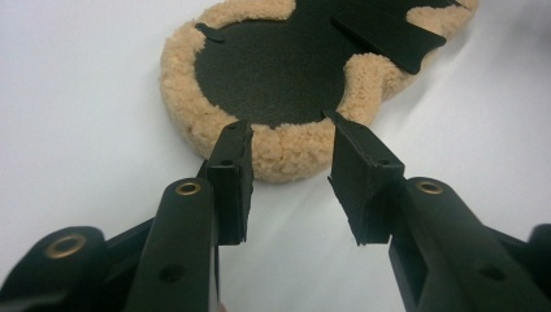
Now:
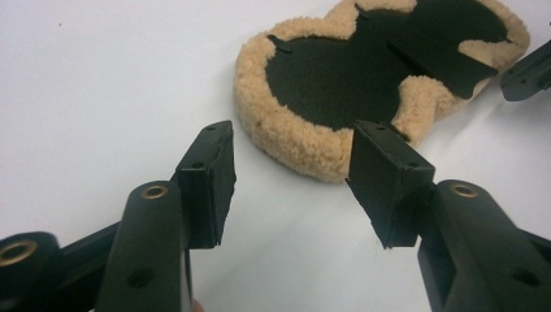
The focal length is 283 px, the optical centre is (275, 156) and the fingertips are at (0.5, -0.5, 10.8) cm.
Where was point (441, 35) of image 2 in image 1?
[387, 5]
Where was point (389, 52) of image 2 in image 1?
[332, 29]
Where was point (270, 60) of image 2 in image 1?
[199, 54]
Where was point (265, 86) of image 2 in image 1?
[194, 85]
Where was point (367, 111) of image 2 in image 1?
[310, 99]
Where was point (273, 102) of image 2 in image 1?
[203, 103]
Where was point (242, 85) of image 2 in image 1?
[167, 87]
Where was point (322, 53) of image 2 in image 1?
[259, 39]
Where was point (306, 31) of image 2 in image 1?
[239, 15]
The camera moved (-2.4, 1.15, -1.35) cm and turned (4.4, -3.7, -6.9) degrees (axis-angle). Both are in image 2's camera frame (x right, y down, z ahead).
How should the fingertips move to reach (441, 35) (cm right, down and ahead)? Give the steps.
In image 1: (387, 5)
Lens distortion: small
Corrected for the turn = (387, 5) rotated by (-4.4, 3.7, 6.9) degrees = (420, 43)
Parallax in x = 420 - 441 = -21 px
Pixels from centre = 420 - 275 = 145 px
Depth = (focal length × move right - pixels from centre × move ahead) / parallax = (283 × (-2.4) - 145 × (-1.35)) / (-21) = (-679.2 - (-195.75)) / (-21) = -483.45 / (-21) = 23.0 cm
Right of the camera = (x - centre x) × depth / focal length = (441 - 275) × 23.0 / 283 = 13.5 cm
Down from the camera = (y - centre y) × depth / focal length = (35 - 156) × 23.0 / 283 = -9.8 cm
From the fingertips = (right, down, depth) - fingertips = (13.5, -9.8, 23.0) - (0.5, -0.5, 10.8) = (13.0, -9.3, 12.2) cm
Would the fingertips close on that exact spot? no
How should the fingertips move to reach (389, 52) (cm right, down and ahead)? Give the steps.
In image 1: (332, 29)
Lens distortion: small
Corrected for the turn = (332, 29) rotated by (-4.4, 3.7, 6.9) degrees = (363, 61)
Parallax in x = 363 - 389 = -26 px
Pixels from centre = 363 - 275 = 88 px
Depth = (focal length × move right - pixels from centre × move ahead) / parallax = (283 × (-2.4) - 88 × (-1.35)) / (-26) = (-679.2 - (-118.8)) / (-26) = -560.4 / (-26) = 21.6 cm
Right of the camera = (x - centre x) × depth / focal length = (389 - 275) × 21.6 / 283 = 8.7 cm
Down from the camera = (y - centre y) × depth / focal length = (52 - 156) × 21.6 / 283 = -7.9 cm
From the fingertips = (right, down, depth) - fingertips = (8.7, -7.9, 21.6) - (0.5, -0.5, 10.8) = (8.2, -7.4, 10.8) cm
Would the fingertips close on that exact spot? no
